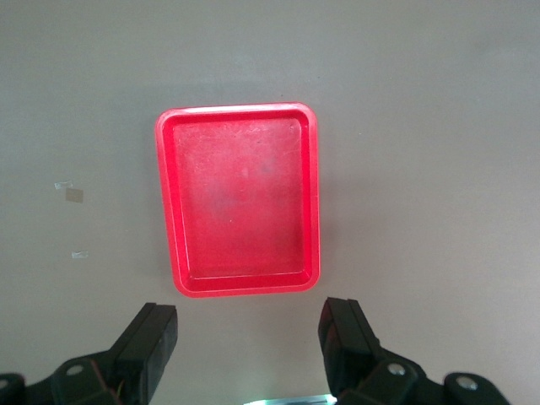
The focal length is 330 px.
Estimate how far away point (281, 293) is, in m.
0.628
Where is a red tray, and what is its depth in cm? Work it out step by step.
Pixel: (239, 164)
Edges: (234, 105), (244, 294)
Size in the image = sqrt((244 - 234)^2 + (294 - 105)^2) = 189 px
Physical size: about 33.2 cm
Depth = focal length * physical size / size in the image = 330 * 33.2 / 189 = 58.0 cm
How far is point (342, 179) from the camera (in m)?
0.582
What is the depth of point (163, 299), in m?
0.624
